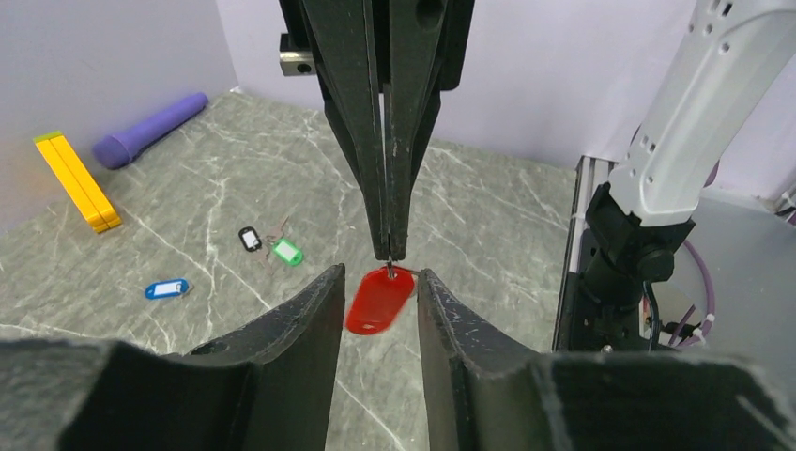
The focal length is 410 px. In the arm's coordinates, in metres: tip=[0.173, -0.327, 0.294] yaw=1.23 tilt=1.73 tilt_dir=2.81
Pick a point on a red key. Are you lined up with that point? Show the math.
Red key: at (375, 303)
Going straight down, the gripper lands at: (381, 304)
Gap right in the picture ≈ -0.002 m
Gap up in the picture ≈ 0.003 m
Picture right, in the arm's axes = (cos(yaw), sin(yaw)) = (cos(1.23), sin(1.23)) = (0.334, 0.942)
Picture up, in the arm's axes = (-sin(yaw), cos(yaw)) = (-0.942, 0.334)
Move = gap right · picture right + gap up · picture up = -0.002 · (0.334, 0.942) + 0.003 · (-0.942, 0.334) = (-0.003, -0.001) m
Goal = tip + move = (0.173, -0.327) + (-0.003, -0.001) = (0.170, -0.328) m
Length of the move = √((-0.003)² + (-0.001)²) = 0.003 m
Lined up (within 0.02 m)? 0.003 < 0.02, so yes
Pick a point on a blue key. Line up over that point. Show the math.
Blue key: at (166, 288)
Going straight down, the gripper lands at: (381, 304)
Gap right in the picture ≈ -0.265 m
Gap up in the picture ≈ 0.204 m
Picture right, in the arm's axes = (cos(yaw), sin(yaw)) = (cos(1.23), sin(1.23)) = (0.334, 0.942)
Picture up, in the arm's axes = (-sin(yaw), cos(yaw)) = (-0.942, 0.334)
Move = gap right · picture right + gap up · picture up = -0.265 · (0.334, 0.942) + 0.204 · (-0.942, 0.334) = (-0.281, -0.181) m
Goal = tip + move = (0.173, -0.327) + (-0.281, -0.181) = (-0.108, -0.508) m
Length of the move = √((-0.281)² + (-0.181)²) = 0.334 m
Lined up before the move (within 0.02 m)? 0.334 ≥ 0.02, so no
